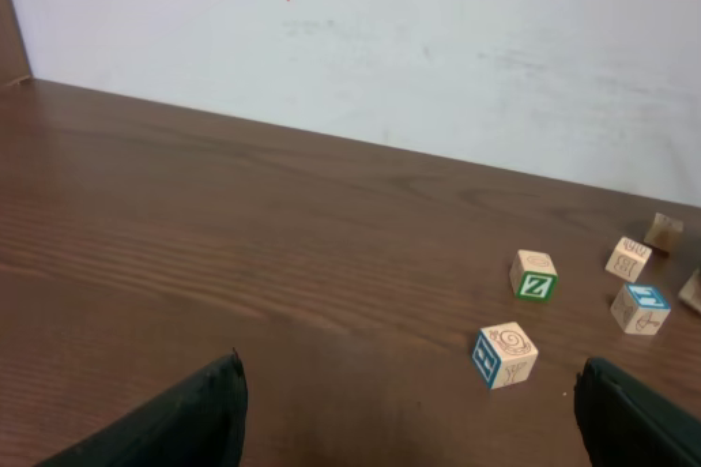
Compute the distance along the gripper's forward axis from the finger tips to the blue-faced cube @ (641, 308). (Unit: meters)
0.215 meters more.

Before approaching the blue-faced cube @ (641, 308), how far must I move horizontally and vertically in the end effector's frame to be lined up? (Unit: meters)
It's 0.183 meters right and 0.144 meters down in the gripper's frame.

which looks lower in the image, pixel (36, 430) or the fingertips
Pixel (36, 430) is lower in the image.

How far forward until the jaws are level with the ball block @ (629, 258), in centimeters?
Approx. 29.5 centimeters.

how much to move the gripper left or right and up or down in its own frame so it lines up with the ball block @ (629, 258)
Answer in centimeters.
In the gripper frame, pointing the fingers straight at the ball block @ (629, 258) calls for a shift of 20.8 centimeters right and 14.5 centimeters down.

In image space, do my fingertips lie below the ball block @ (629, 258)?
Yes.

